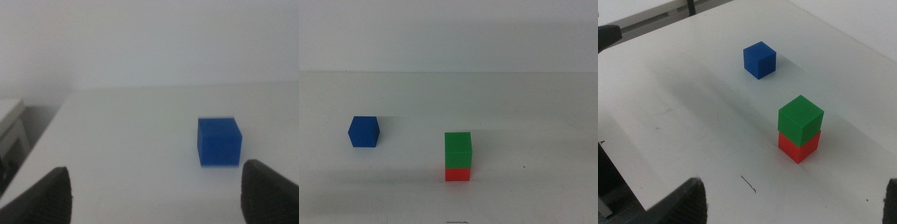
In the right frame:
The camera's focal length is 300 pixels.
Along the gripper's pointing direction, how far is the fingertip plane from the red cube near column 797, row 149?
0.34 metres from the fingertips.

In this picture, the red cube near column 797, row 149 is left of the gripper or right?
For the red cube near column 797, row 149, it's right.

